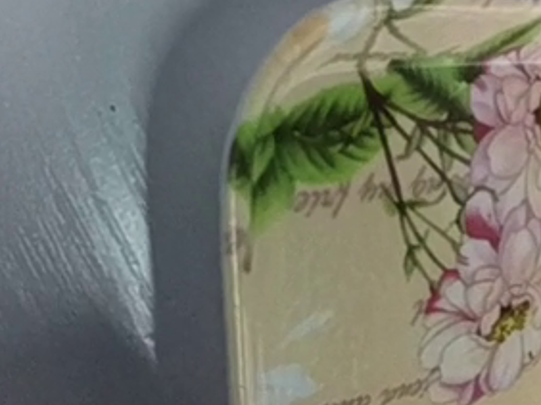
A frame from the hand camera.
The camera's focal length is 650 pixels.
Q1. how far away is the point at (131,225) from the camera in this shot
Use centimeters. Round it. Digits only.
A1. 9

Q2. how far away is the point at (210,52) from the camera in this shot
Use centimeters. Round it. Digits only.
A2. 9

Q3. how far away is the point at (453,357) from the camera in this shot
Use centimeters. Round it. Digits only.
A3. 11

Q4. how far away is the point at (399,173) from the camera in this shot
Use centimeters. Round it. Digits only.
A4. 10

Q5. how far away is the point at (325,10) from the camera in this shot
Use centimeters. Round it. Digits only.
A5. 9

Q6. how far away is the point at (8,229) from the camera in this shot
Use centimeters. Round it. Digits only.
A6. 8

